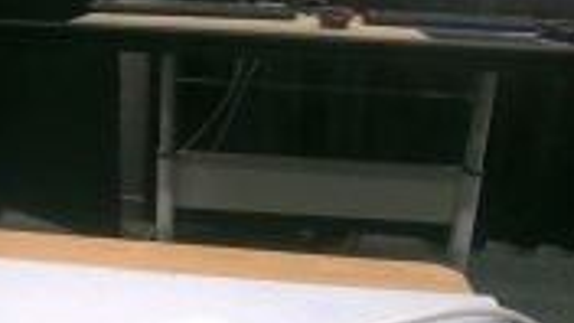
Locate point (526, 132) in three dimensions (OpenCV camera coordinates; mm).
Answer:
(718, -82, 2298)

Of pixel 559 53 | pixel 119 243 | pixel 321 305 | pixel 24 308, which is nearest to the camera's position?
pixel 24 308

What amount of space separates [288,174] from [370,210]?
0.237 metres

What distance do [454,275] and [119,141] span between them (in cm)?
173.4

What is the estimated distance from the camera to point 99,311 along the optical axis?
392 mm

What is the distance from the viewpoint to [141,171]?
2159 mm

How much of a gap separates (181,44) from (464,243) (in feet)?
3.360

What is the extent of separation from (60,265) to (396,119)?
69.25 inches

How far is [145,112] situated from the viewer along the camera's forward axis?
2113 millimetres

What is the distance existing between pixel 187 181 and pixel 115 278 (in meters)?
1.475

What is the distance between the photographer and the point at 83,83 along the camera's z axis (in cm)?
214.4

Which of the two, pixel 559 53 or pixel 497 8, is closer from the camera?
pixel 559 53

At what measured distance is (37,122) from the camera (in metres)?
2.185

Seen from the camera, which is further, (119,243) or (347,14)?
(347,14)

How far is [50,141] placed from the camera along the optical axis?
2196mm

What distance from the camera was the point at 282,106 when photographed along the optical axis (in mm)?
2144

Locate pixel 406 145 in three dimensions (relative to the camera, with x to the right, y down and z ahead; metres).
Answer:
(0.337, -0.042, 2.150)

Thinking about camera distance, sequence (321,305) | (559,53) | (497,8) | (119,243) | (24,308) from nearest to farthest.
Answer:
(24,308), (321,305), (119,243), (559,53), (497,8)

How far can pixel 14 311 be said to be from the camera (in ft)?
1.251

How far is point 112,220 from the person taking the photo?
7.313 feet

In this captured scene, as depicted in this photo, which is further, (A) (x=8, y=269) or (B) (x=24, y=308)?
(A) (x=8, y=269)

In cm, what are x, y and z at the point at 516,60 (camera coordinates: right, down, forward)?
(35.5, -15.5, 119.6)

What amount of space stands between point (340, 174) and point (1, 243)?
145.2 cm
